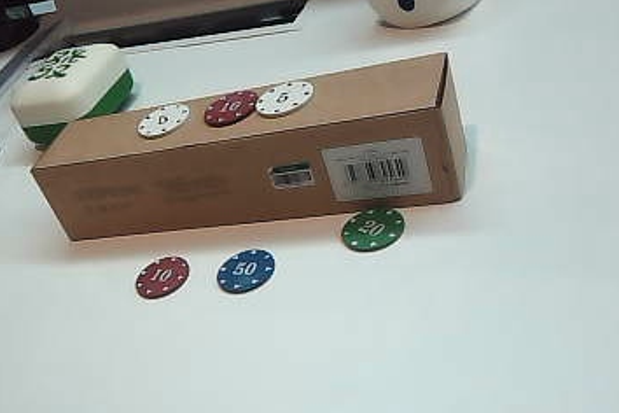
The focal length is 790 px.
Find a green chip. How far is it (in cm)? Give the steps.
Location: (371, 230)
Endpoints: (343, 230), (403, 230)
Size in pixels = 403 − 343 = 60 px
Real size ≈ 3.6 cm
Distance = focal length × real size / size in pixels = 790 × 3.6 / 60 = 47.4 cm
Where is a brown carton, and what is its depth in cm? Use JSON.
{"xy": [375, 140], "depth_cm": 46.8}
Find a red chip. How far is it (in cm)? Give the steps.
Location: (231, 107)
Endpoints: (204, 117), (256, 100)
Size in pixels = √((256 − 204)² + (117 − 100)²) = 55 px
Real size ≈ 3.6 cm
Distance = focal length × real size / size in pixels = 790 × 3.6 / 55 = 51.7 cm
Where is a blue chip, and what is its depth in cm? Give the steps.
Location: (250, 268)
Endpoints: (218, 285), (273, 257)
Size in pixels = √((273 − 218)² + (285 − 257)²) = 62 px
Real size ≈ 3.9 cm
Distance = focal length × real size / size in pixels = 790 × 3.9 / 62 = 49.7 cm
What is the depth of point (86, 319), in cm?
52.6
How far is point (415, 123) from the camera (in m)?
0.452
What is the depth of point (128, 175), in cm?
54.7
